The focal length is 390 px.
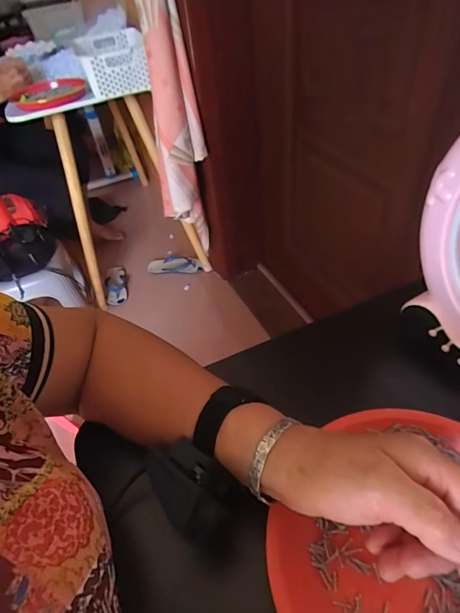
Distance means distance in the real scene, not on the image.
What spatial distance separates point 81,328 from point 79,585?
0.191 m

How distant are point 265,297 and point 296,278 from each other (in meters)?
0.398

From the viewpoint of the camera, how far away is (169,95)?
109.1cm

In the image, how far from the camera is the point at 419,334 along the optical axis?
398mm

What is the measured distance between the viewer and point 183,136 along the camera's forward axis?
1170 mm

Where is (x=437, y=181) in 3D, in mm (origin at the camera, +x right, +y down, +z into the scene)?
(166, -100, 316)

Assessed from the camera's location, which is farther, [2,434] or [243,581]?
[243,581]

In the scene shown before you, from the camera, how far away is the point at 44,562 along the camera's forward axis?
0.196m

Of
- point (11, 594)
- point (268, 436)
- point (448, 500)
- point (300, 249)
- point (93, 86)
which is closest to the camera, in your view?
point (11, 594)

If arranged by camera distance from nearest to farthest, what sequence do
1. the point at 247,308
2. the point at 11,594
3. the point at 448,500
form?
the point at 11,594 → the point at 448,500 → the point at 247,308

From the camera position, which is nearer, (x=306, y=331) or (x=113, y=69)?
(x=306, y=331)

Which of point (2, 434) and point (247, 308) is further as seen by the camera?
point (247, 308)

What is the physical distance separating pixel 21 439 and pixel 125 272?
151.9 centimetres

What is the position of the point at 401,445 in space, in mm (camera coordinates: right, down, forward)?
(93, 75, 211)

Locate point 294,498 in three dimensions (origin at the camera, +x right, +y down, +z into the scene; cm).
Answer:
(3.7, 10.9, 22.0)

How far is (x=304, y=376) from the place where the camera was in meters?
0.504

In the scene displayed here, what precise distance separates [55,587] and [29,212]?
71.73 inches

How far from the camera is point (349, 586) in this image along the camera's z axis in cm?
25.6

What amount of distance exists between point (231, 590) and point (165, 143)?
3.674 feet

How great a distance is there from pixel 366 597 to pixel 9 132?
1666 mm

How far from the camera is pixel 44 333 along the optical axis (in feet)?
0.954

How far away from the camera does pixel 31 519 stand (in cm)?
20.5

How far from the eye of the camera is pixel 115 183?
2.255 meters
